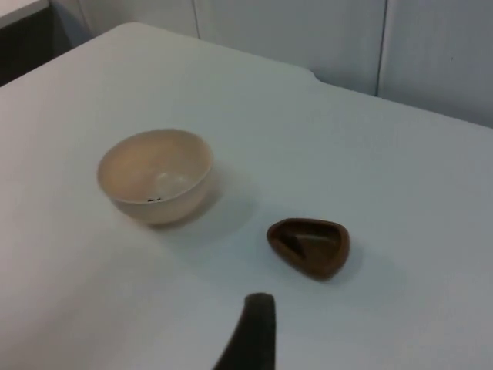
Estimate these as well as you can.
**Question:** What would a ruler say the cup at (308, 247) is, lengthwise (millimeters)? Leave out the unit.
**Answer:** 94

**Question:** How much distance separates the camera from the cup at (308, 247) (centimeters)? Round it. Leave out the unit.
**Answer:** 54

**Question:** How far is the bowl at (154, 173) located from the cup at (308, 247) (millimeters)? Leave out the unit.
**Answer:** 245

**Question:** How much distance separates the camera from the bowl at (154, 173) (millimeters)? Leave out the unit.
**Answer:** 650

